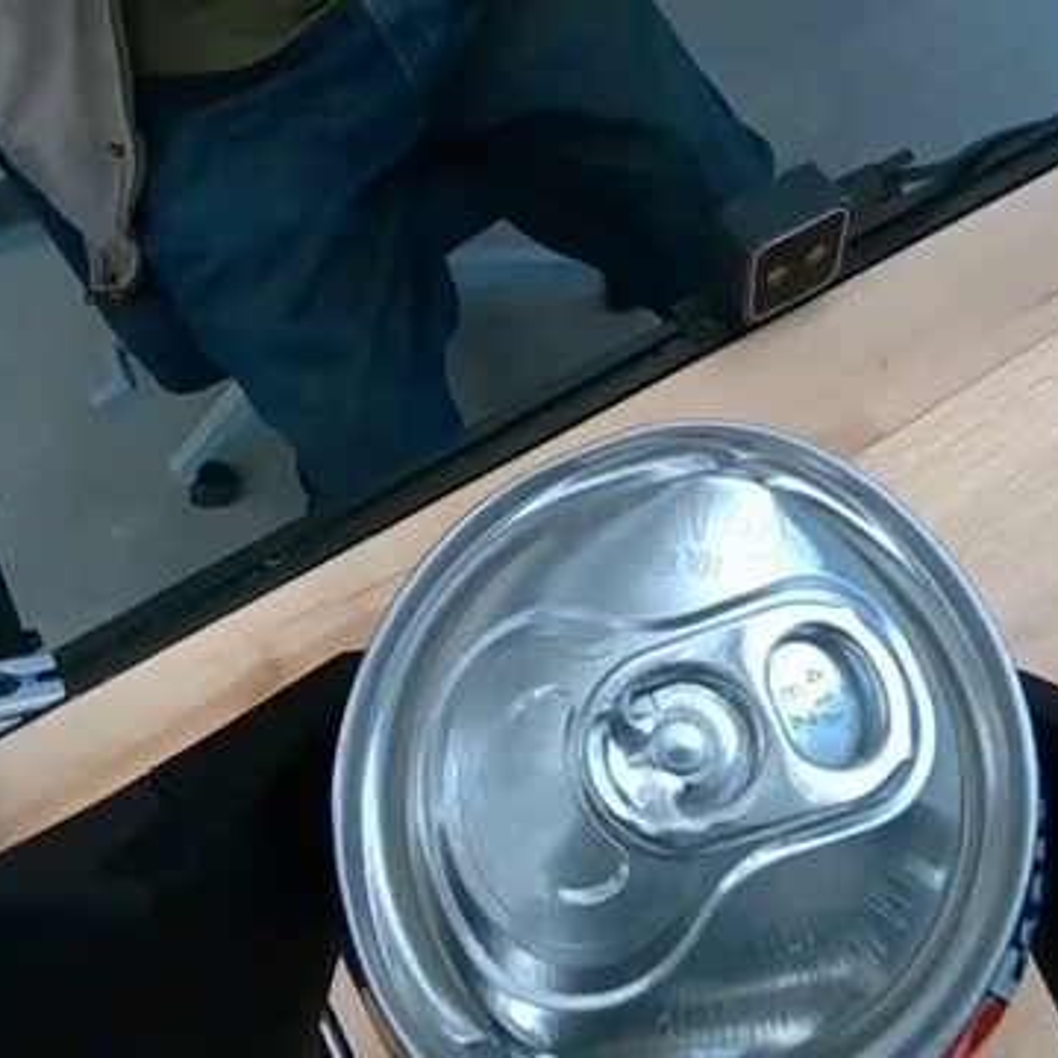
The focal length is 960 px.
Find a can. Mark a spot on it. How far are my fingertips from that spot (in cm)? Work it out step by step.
Where the fingertips would meet: pixel (691, 692), depth ≈ 10.9 cm
Can: pixel (689, 850), depth ≈ 6.8 cm
Forward = object depth − fingertip depth = 6.8 − 10.9 = -4.1 cm
Right of the fingertips ≈ -0.4 cm
Down from the fingertips ≈ 0.4 cm
Distance = √(forward² + right² + down²) = √((-4.1)² + (-0.4)² + 0.4²) = 4.1 cm
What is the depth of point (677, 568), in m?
0.077
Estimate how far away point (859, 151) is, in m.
1.446
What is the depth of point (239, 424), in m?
1.293
